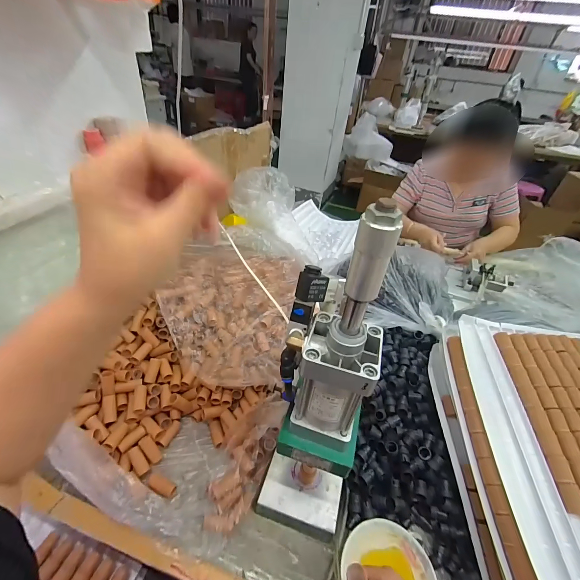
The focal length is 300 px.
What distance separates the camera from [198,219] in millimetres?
177

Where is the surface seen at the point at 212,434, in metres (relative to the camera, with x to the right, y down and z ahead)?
(-0.152, 0.281, 0.573)

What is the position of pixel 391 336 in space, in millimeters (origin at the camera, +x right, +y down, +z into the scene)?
(233, 106, 679)

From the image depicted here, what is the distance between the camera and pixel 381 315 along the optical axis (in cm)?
69.7

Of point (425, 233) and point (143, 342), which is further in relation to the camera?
point (425, 233)

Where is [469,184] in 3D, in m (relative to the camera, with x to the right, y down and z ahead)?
(0.684, -0.405, 1.129)

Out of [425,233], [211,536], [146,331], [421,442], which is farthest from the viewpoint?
[425,233]

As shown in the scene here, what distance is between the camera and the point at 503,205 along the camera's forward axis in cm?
115.1

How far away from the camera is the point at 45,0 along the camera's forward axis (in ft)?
1.456

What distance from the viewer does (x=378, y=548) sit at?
449 mm

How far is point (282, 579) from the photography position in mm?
421

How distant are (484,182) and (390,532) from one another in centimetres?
116.3

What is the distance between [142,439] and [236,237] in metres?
0.463

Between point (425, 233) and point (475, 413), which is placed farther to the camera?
point (425, 233)

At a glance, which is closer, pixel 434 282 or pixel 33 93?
pixel 33 93

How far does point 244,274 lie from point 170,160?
21.56 inches

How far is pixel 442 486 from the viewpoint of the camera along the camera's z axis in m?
0.483

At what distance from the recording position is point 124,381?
1.807 ft

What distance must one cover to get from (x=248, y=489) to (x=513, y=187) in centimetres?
134.4

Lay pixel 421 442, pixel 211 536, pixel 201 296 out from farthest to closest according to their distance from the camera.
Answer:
pixel 201 296, pixel 421 442, pixel 211 536

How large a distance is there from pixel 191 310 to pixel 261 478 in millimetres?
360

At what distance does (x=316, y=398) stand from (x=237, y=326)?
1.156 ft

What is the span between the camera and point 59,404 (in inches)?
9.22
